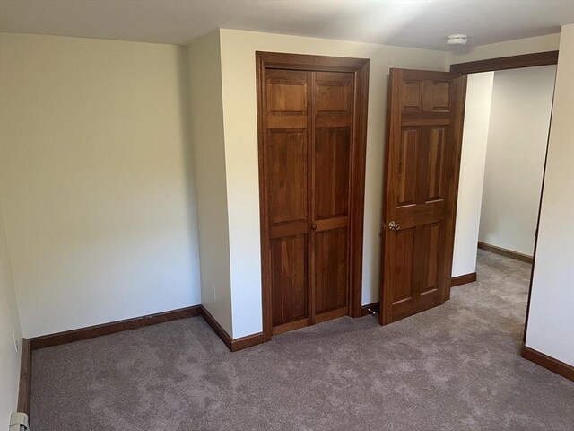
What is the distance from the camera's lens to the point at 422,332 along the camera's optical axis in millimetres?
3457

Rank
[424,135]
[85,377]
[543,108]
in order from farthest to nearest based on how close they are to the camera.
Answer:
[543,108] > [424,135] > [85,377]

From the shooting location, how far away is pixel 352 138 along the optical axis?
3402mm

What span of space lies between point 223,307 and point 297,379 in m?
0.83

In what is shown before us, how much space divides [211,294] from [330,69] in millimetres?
2064

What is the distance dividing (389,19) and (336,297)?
2.24m

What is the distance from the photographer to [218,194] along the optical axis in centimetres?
311

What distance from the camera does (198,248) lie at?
3723mm

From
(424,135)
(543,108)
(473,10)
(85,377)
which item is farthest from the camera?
(543,108)

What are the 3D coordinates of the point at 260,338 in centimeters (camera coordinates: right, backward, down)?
(-21, -327, 96)

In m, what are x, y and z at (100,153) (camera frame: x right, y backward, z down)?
(-1.44, -3.23, -0.48)

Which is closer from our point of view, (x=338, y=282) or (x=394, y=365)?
(x=394, y=365)

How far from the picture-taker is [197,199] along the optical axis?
359cm

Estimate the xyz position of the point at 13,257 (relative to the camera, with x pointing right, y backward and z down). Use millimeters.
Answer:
(-2017, -3090, 308)

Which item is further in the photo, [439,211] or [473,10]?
[439,211]

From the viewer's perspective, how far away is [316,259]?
349 cm

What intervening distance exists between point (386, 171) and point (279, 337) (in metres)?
1.58

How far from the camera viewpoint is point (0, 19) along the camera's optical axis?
2.42 m

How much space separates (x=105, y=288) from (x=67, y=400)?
38.3 inches

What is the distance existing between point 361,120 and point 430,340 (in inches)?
72.4

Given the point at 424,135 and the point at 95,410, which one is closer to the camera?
the point at 95,410

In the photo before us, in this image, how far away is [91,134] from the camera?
3.18 m

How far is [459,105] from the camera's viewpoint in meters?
3.65
